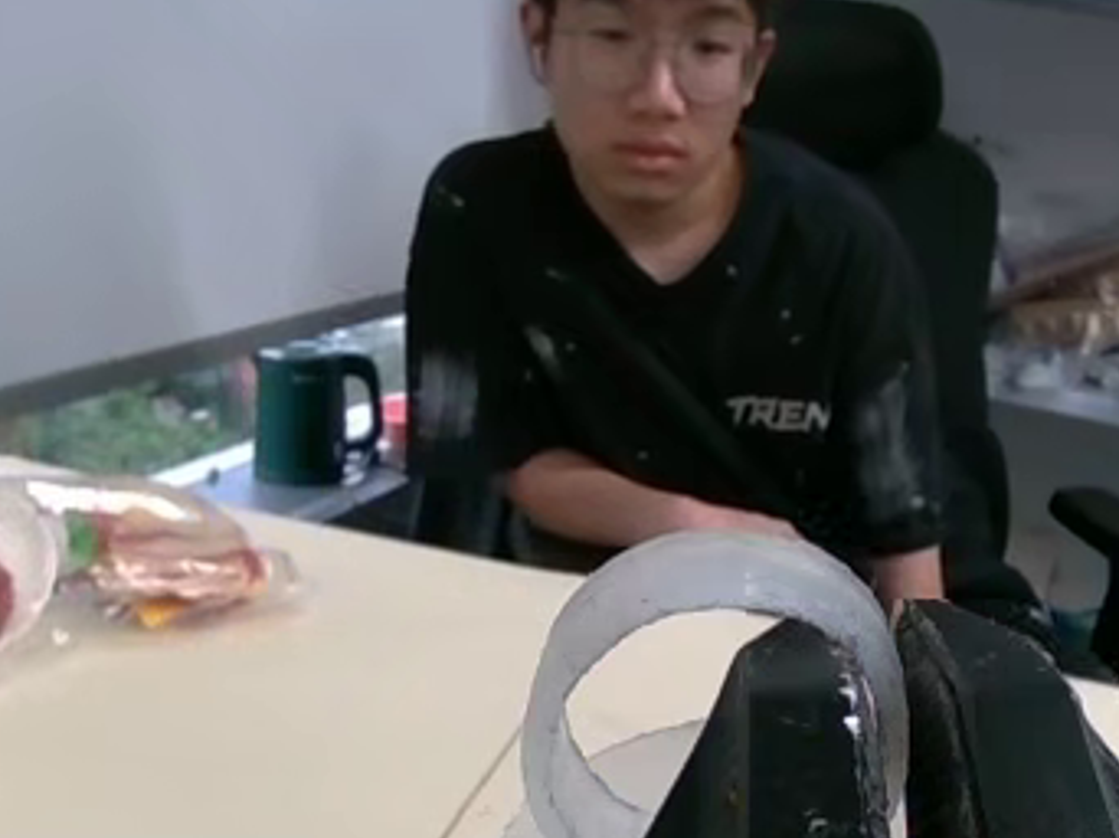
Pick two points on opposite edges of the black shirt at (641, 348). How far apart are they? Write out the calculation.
Real size: about 39.6 cm
Edge pixels: (410, 348), (921, 348)
Apparent size = 921 - 410 = 511 px
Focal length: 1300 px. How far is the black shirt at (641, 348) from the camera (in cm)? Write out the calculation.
Depth = focal length * real size / apparent size = 1300 * 39.6 / 511 = 100.7 cm
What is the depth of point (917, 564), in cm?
103.6
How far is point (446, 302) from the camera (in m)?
0.99
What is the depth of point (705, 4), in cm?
85.7
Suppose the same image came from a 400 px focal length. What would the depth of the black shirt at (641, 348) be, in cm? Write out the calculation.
Depth = focal length * real size / apparent size = 400 * 39.6 / 511 = 31.0 cm
